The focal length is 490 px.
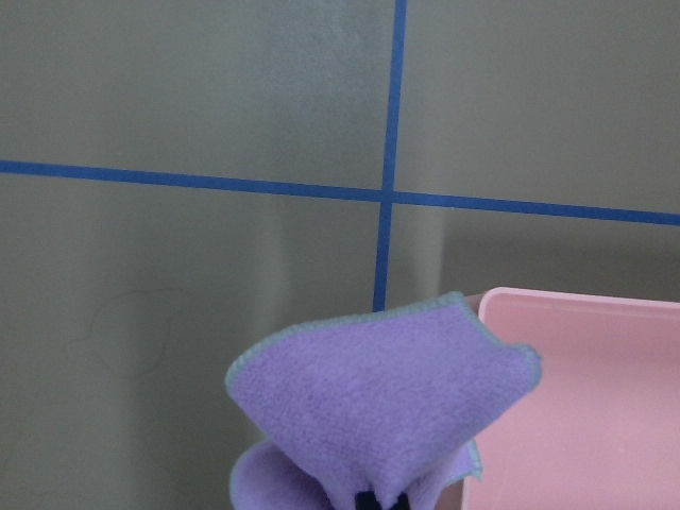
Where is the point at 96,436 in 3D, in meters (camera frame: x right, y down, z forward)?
(-0.194, 0.145, 0.388)

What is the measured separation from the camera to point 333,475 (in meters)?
0.156

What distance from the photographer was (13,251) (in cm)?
39.2

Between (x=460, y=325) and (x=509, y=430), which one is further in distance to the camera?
(x=509, y=430)

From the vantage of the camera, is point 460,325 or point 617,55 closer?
point 460,325

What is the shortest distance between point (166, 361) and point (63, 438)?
98 mm

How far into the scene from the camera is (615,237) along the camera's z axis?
1.388 ft

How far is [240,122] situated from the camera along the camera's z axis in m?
0.409

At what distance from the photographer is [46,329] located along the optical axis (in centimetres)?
39.0

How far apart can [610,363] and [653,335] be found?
0.149 feet

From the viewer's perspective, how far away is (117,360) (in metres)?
0.392

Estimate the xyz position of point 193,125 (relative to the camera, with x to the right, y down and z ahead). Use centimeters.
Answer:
(-12.2, -10.6, 40.7)

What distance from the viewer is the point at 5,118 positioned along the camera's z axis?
398 mm

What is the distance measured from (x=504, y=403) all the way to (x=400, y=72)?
32.6 centimetres

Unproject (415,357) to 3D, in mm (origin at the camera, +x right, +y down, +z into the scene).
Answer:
(27, 38, 177)

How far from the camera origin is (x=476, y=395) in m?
0.165

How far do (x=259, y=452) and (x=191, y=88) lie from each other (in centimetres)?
32.4

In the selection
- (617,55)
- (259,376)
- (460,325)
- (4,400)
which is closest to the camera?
(259,376)

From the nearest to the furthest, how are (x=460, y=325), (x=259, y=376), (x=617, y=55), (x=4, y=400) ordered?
(x=259, y=376) → (x=460, y=325) → (x=4, y=400) → (x=617, y=55)

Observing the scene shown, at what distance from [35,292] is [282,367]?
31.2cm

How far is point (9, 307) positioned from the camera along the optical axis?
1.277 ft

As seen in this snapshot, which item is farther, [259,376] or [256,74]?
[256,74]

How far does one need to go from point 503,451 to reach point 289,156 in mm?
300
